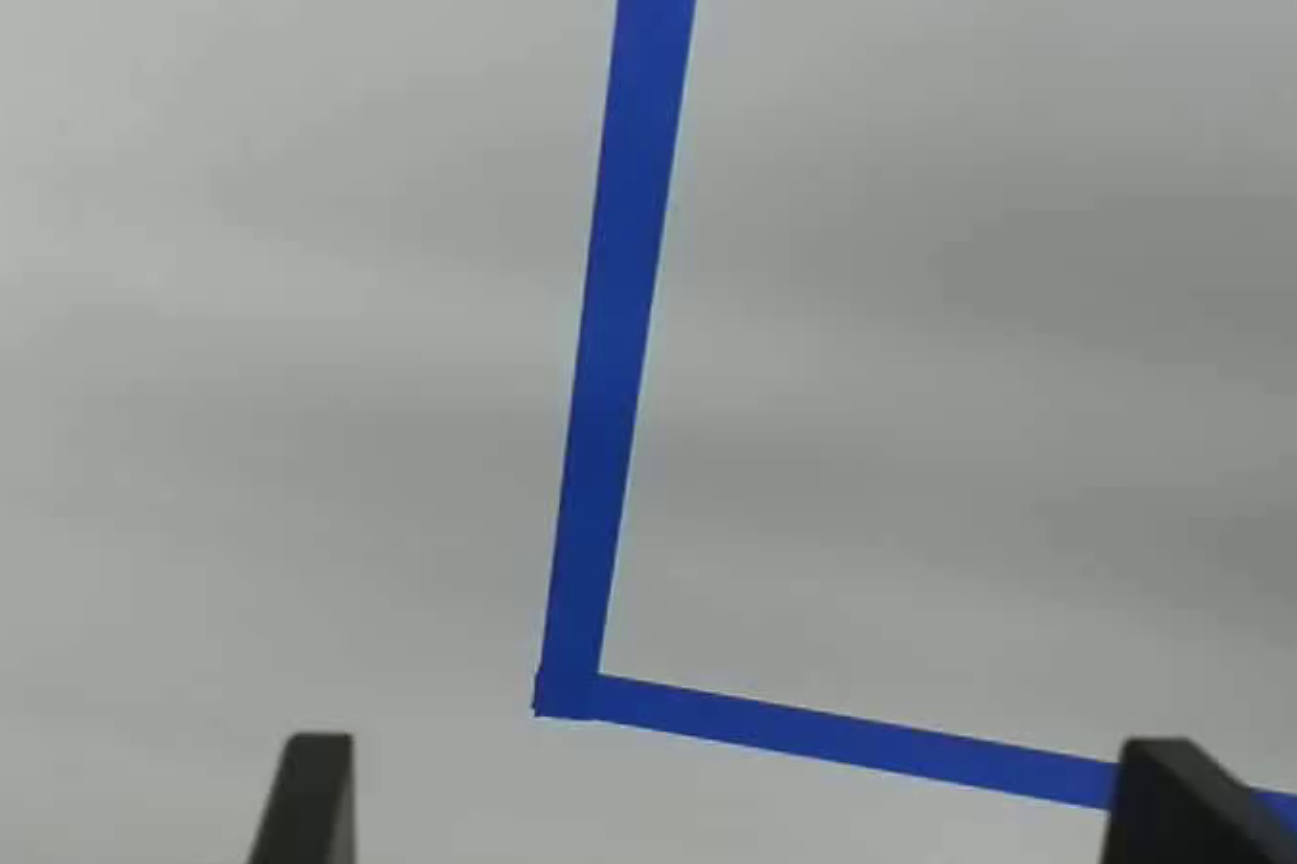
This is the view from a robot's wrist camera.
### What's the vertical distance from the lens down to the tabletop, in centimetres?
45.0cm

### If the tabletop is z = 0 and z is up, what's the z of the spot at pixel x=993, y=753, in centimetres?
0.0cm

